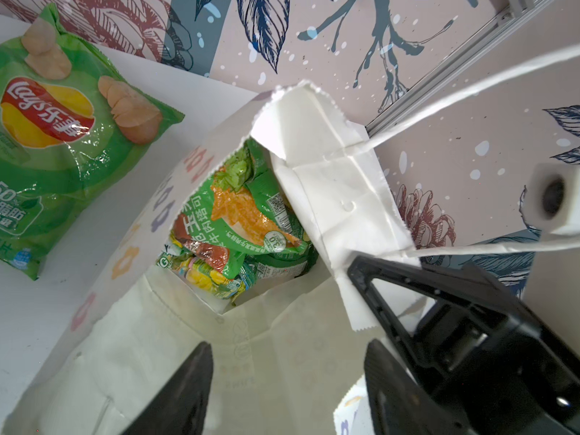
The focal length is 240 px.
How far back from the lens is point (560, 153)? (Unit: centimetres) 50.5 cm
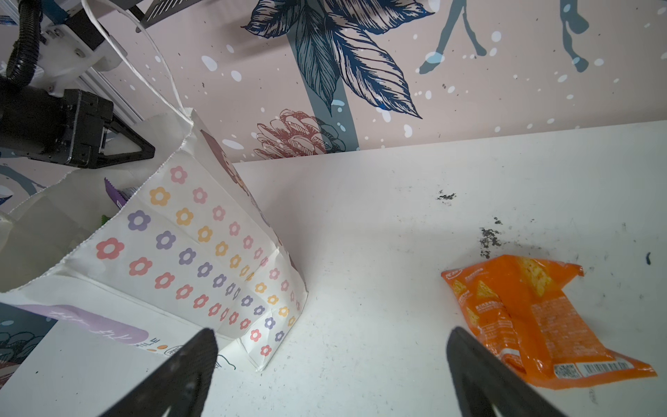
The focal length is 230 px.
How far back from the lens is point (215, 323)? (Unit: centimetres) 24.4 cm
